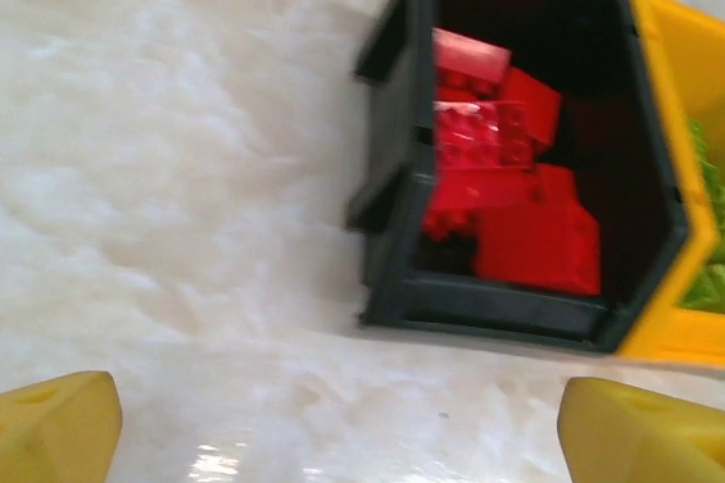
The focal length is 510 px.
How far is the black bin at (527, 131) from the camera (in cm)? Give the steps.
True size ≈ 13.6 cm
Edge pixels: (368, 112), (665, 148)
Size in pixels = √((665 - 368)² + (148 - 112)²) = 299 px
Depth = focal length × true size / size in pixels = 510 × 13.6 / 299 = 23.2 cm
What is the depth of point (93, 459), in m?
0.086
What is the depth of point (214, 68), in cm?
25.2
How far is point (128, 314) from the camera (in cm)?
19.5
